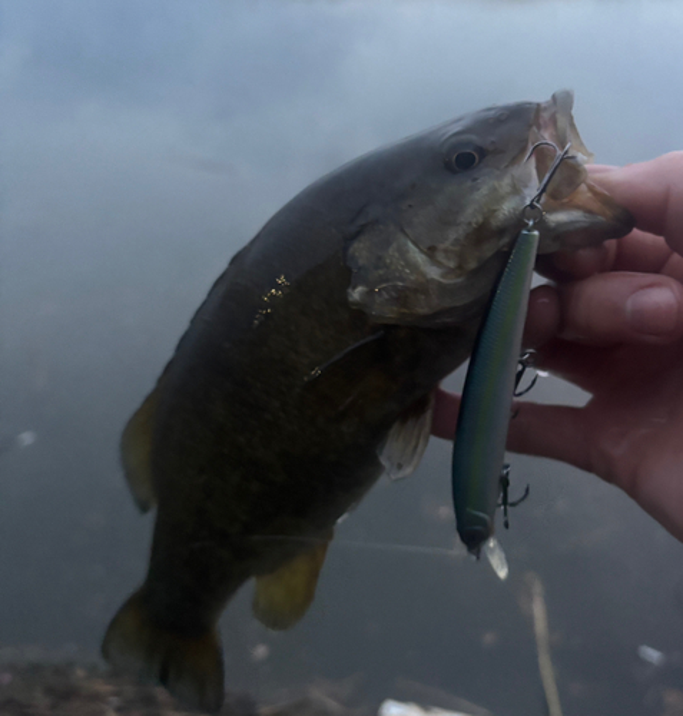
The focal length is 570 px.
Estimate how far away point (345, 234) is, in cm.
18.7
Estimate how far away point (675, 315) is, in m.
0.17
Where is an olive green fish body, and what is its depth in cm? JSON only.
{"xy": [327, 373], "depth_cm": 19.3}
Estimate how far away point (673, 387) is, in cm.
20.5
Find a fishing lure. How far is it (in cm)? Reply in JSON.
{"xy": [496, 395], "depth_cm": 14.9}
